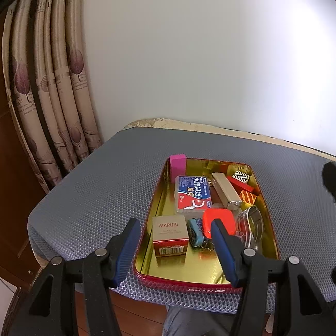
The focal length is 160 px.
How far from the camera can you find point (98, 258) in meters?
0.066

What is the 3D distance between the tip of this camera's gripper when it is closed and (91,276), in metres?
0.085

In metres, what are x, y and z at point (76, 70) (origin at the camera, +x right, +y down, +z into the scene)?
(-0.424, -0.453, 0.541)

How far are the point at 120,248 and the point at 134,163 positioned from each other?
1.124 feet

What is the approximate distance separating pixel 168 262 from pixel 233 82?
57.3 cm

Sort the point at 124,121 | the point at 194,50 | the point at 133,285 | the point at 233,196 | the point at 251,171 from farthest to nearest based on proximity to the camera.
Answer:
the point at 124,121, the point at 194,50, the point at 251,171, the point at 233,196, the point at 133,285

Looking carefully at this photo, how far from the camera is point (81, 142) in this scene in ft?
2.294

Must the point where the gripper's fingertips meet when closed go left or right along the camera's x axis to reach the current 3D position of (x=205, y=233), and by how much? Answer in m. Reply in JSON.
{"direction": "right", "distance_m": 0.045}

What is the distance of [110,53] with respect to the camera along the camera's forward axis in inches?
20.70

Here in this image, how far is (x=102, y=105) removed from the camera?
2.276 feet

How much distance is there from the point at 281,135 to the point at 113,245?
679 millimetres

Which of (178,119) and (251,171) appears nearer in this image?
(251,171)

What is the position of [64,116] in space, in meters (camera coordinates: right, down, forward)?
(-0.486, -0.247, 0.601)

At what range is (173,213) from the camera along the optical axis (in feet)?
0.880

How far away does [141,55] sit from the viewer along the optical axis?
1.672 ft

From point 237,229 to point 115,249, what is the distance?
0.185m

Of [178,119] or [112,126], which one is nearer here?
[178,119]

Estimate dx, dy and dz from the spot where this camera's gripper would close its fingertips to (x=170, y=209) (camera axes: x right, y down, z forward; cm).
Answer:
(0.0, 3.1, 14.7)

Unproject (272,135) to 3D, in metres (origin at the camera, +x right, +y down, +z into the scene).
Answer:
(0.417, -0.138, 0.532)

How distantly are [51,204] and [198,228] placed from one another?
33.2 cm

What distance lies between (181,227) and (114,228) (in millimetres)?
127

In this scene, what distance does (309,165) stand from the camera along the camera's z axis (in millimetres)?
370

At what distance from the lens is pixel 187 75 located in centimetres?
51.5

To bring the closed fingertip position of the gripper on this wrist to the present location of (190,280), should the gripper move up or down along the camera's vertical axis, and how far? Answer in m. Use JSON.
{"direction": "down", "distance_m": 0.109}

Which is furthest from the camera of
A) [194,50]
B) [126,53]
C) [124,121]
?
[124,121]

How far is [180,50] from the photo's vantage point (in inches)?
18.20

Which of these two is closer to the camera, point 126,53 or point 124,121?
point 126,53
